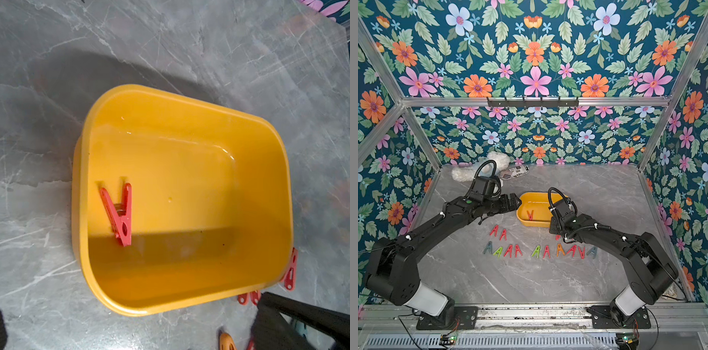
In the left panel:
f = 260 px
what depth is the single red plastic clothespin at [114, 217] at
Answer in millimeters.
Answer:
I'd estimate 233 millimeters.
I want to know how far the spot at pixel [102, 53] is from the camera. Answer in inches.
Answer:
Maybe 10.2 inches.
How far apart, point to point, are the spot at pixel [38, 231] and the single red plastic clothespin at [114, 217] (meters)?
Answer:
0.067 meters or so.
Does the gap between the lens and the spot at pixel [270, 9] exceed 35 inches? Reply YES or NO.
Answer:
NO
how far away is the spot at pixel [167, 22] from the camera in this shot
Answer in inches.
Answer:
About 12.6 inches.
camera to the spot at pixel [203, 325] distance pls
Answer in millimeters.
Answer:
Close to 301 millimeters.
